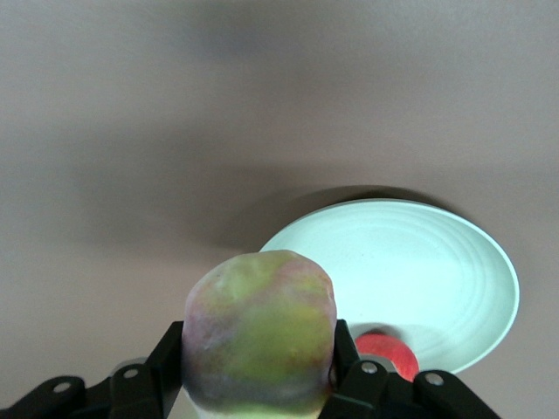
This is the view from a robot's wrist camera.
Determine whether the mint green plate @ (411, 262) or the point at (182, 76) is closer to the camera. The point at (182, 76).
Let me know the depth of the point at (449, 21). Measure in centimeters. Around 18.5 centimeters.
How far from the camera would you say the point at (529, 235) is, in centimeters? Around 25.0 centimeters.
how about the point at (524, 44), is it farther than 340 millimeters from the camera Nope.
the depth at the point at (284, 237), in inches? Around 10.4 inches.
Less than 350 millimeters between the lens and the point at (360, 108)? Yep.
